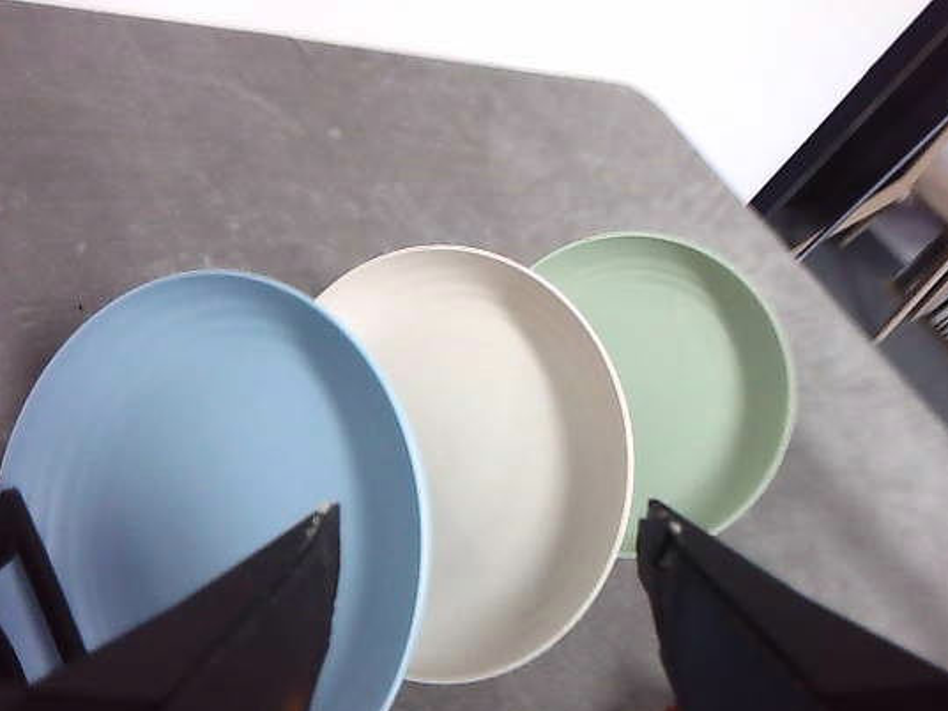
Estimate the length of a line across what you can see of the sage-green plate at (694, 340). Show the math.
Physical size ≈ 18.6 cm
Edge pixels: (638, 234), (727, 525)
Apparent size = √((727 - 638)² + (525 - 234)²) = 304 px
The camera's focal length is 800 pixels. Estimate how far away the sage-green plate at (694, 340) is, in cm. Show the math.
Distance = focal length · physical size / apparent size = 800 · 18.6 / 304 = 48.9 cm
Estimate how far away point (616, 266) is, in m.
0.518
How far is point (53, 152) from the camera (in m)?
0.523
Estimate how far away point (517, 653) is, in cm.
34.4
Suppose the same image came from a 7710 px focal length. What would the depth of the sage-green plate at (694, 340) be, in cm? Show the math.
Distance = focal length · physical size / apparent size = 7710 · 18.6 / 304 = 471.7 cm
